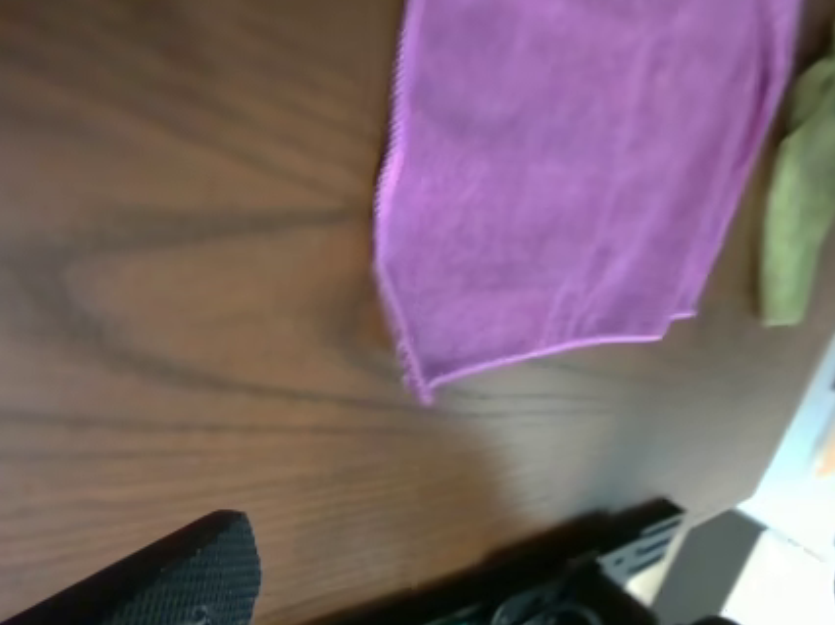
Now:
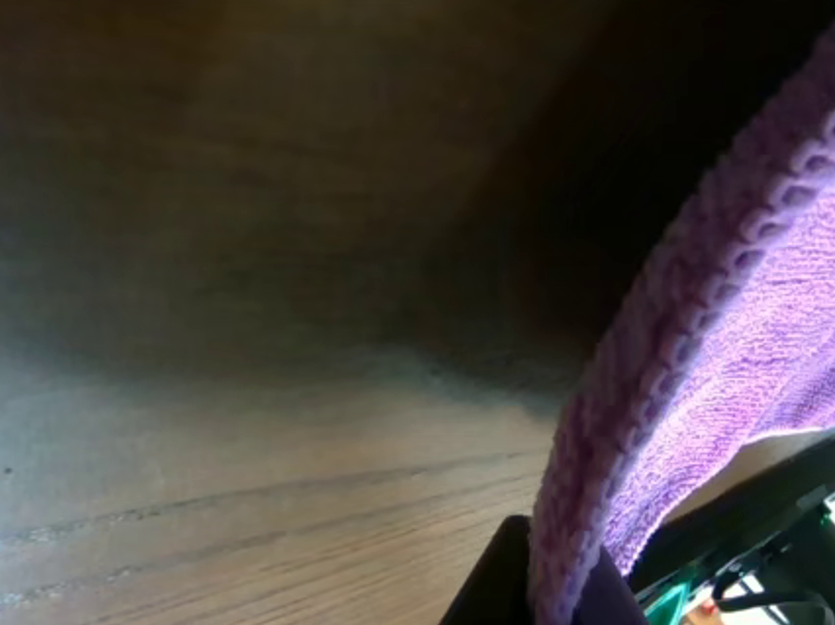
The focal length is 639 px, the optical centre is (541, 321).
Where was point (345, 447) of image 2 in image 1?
out of view
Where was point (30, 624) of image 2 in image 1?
out of view
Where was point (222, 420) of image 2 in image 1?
out of view
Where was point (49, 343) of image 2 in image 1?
out of view
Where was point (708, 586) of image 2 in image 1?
out of view
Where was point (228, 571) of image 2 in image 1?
out of view
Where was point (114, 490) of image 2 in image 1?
out of view
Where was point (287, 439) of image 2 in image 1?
out of view
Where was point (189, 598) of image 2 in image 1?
out of view
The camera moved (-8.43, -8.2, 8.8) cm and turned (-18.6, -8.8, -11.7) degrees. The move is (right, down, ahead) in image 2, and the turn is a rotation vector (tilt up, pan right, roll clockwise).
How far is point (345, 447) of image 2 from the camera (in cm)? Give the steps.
In image 1: out of view, so can't triangulate
Depth ≈ 8.4 cm
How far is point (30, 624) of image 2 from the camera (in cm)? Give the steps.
In image 1: out of view, so can't triangulate
Depth ≈ 7.4 cm
